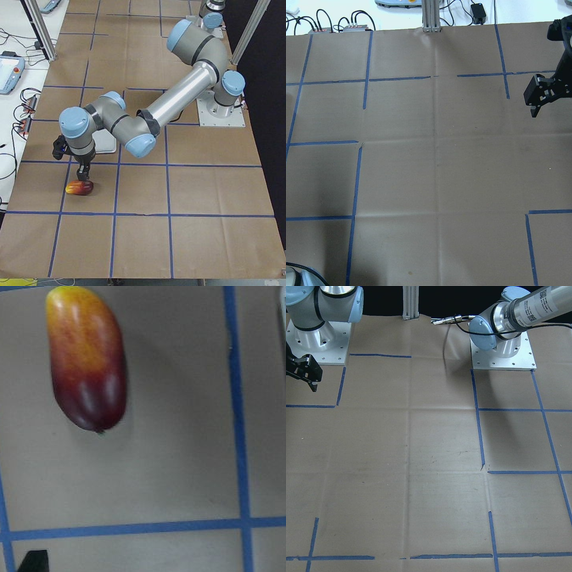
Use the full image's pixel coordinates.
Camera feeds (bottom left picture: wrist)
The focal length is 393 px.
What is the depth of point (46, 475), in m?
0.37
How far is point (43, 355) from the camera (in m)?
0.35
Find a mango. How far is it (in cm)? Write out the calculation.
Pixel: (87, 357)
Edge pixels: (80, 286), (94, 431)
Size in pixels = √((94 - 80)² + (431 - 286)²) = 146 px
Actual size ≈ 12.0 cm
Depth = focal length · actual size / size in pixels = 393 · 12.0 / 146 = 32.3 cm
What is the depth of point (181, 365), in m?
0.35
